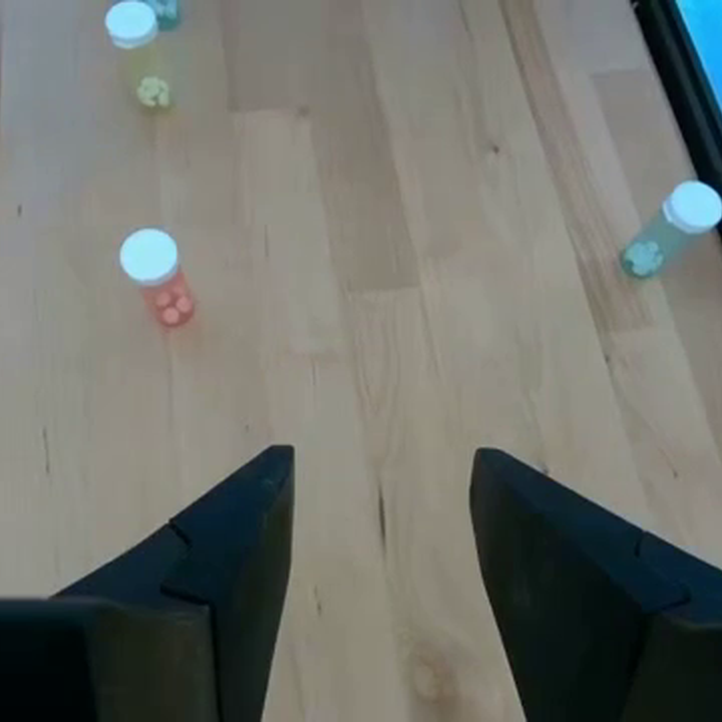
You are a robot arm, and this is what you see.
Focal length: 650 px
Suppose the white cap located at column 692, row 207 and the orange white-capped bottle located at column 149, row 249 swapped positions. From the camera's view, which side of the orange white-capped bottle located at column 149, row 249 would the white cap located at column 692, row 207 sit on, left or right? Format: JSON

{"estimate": "left"}

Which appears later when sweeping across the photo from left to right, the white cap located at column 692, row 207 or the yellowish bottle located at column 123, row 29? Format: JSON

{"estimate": "the white cap"}

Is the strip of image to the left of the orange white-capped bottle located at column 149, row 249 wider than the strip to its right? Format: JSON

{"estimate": "no"}

